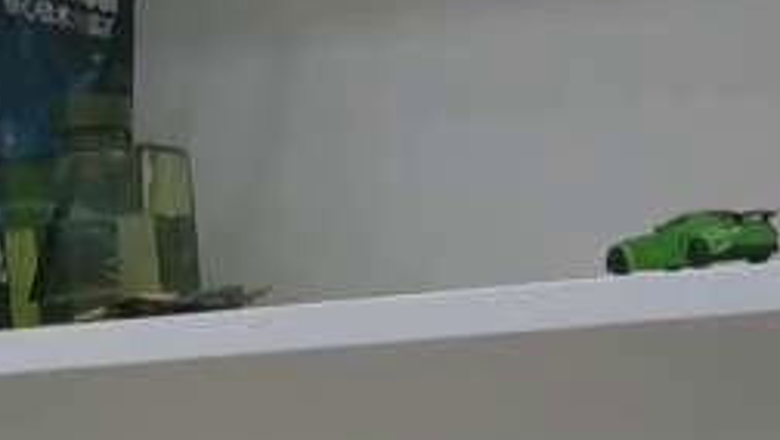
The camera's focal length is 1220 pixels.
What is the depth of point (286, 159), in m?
0.73
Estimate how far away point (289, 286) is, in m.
0.73
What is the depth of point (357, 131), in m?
0.72
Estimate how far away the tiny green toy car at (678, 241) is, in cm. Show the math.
True size ≈ 7.3 cm
Edges: (615, 247), (779, 232)
Apparent size = √((779 − 615)² + (247 − 232)²) = 165 px
Depth = focal length × true size / apparent size = 1220 × 7.3 / 165 = 54.0 cm
